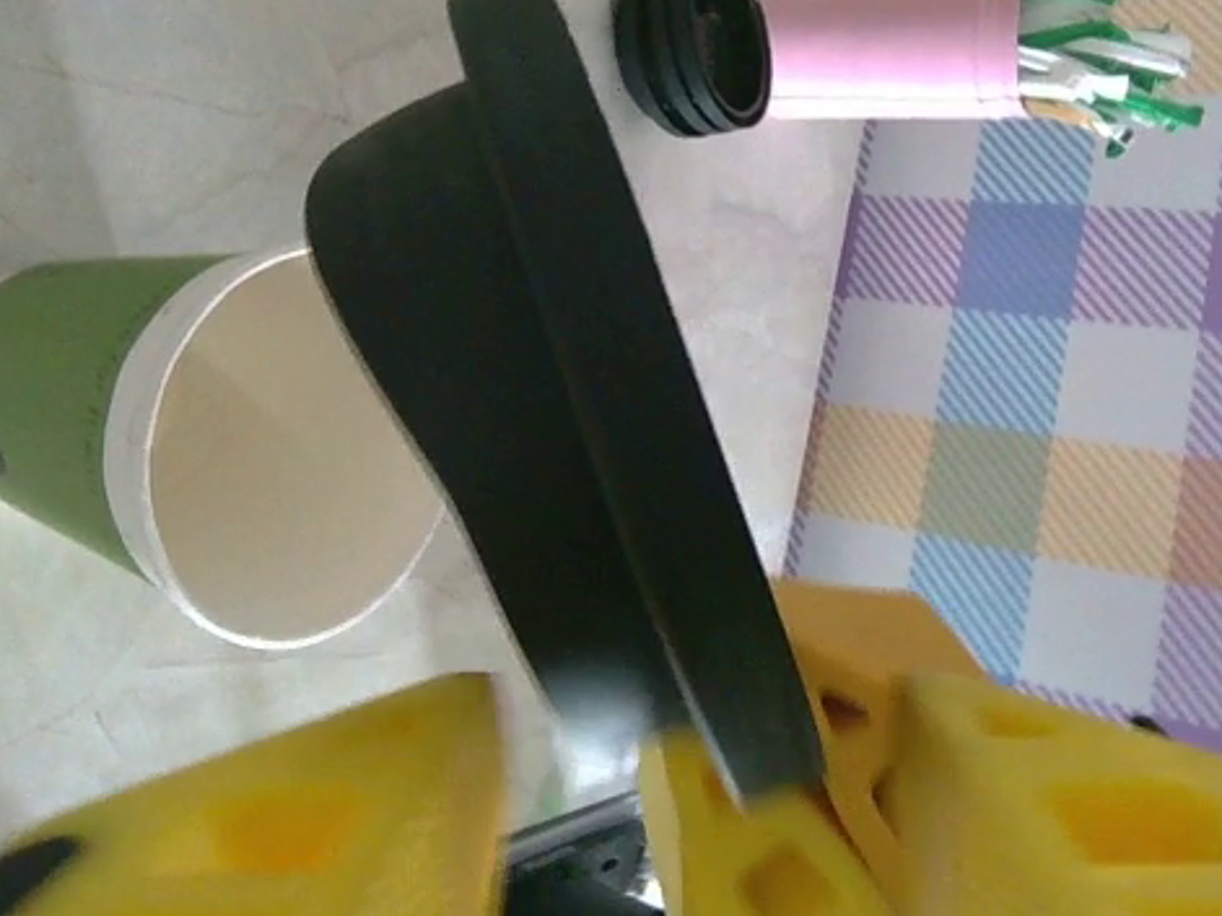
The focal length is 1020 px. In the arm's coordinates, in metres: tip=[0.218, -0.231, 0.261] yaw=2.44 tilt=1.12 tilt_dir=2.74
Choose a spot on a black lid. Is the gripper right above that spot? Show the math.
Black lid: pixel (520, 367)
Where the gripper would land: (697, 726)
Gap right in the picture ≈ -0.015 m
Gap up in the picture ≈ 0.036 m
Picture right, in the arm's axes = (cos(yaw), sin(yaw)) = (cos(2.44), sin(2.44)) = (-0.764, 0.645)
Picture up, in the arm's axes = (-sin(yaw), cos(yaw)) = (-0.645, -0.764)
Move = gap right · picture right + gap up · picture up = -0.015 · (-0.764, 0.645) + 0.036 · (-0.645, -0.764) = (-0.012, -0.037) m
Target = tip + move = (0.218, -0.231) + (-0.012, -0.037) = (0.206, -0.268) m
Distance to move = √((-0.012)² + (-0.037)²) = 0.039 m
Lined up (within 0.02 m)? 0.039 ≥ 0.02, so no
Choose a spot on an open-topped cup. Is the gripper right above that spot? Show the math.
Open-topped cup: pixel (237, 468)
Where the gripper would land: (697, 726)
Gap right in the picture ≈ 0.101 m (as if seen from straight overhead; perspective puts the point's pixel left of the landing spot)
Gap up in the picture ≈ -0.030 m (as if seen from straight overhead; perspective puts the point's pixel above the landing spot)
Picture right, in the arm's axes = (cos(yaw), sin(yaw)) = (cos(2.44), sin(2.44)) = (-0.764, 0.645)
Picture up, in the arm's axes = (-sin(yaw), cos(yaw)) = (-0.645, -0.764)
Move = gap right · picture right + gap up · picture up = 0.101 · (-0.764, 0.645) + (-0.030) · (-0.645, -0.764) = (-0.058, 0.088) m
Target = tip + move = (0.218, -0.231) + (-0.058, 0.088) = (0.160, -0.143) m
Distance to move = √((-0.058)² + 0.088²) = 0.105 m
Lined up (within 0.02 m)? 0.105 ≥ 0.02, so no
